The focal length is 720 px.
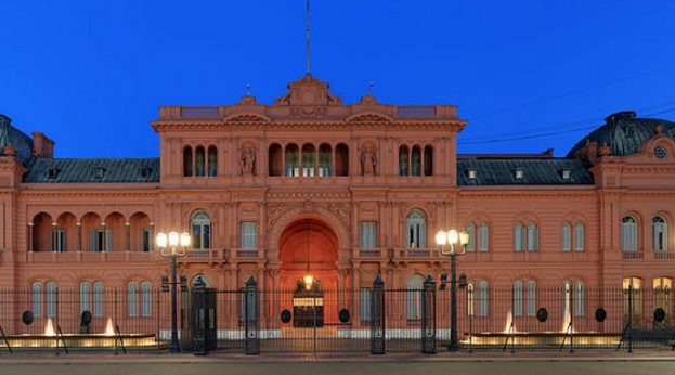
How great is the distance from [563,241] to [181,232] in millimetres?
28431

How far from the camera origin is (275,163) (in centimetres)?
5332

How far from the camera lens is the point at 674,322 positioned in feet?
172

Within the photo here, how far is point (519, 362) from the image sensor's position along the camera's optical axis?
30.4 meters

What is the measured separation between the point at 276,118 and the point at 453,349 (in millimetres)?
23807

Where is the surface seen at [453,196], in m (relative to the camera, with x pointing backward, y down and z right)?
(-52.61, 0.67, 8.42)

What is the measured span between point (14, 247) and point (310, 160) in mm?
22473

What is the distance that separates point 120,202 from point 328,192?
15.5 m

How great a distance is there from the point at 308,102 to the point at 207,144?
26.1 feet

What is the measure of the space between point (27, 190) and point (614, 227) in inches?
1707

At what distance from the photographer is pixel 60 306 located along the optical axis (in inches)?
2065

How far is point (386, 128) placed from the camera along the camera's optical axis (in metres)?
52.2

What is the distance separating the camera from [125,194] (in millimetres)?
52989

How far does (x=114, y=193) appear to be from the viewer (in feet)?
174

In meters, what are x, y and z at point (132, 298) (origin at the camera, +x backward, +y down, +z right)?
(-52.78, 8.18, -15.08)

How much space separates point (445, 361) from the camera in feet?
101

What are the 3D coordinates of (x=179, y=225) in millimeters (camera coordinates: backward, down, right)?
(-51963, 2786, -11468)

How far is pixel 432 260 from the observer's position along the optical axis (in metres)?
51.7
